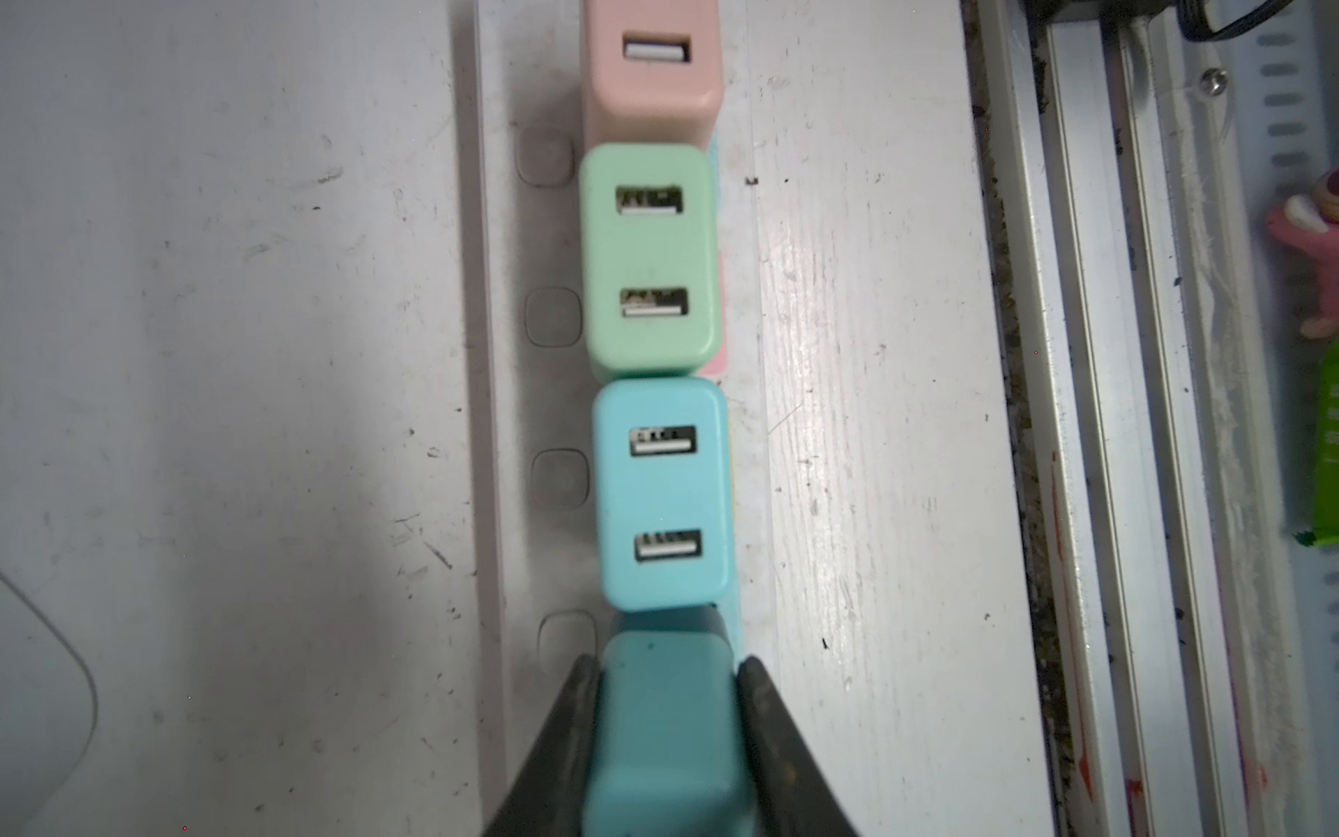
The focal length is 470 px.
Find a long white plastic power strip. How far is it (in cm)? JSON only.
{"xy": [501, 363], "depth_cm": 12.9}
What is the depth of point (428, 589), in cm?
15.5
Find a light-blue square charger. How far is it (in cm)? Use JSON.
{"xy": [659, 494], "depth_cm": 8.7}
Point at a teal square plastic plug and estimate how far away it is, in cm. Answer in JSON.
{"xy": [664, 732], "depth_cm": 7.4}
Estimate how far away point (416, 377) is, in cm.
15.5
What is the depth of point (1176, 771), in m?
0.178
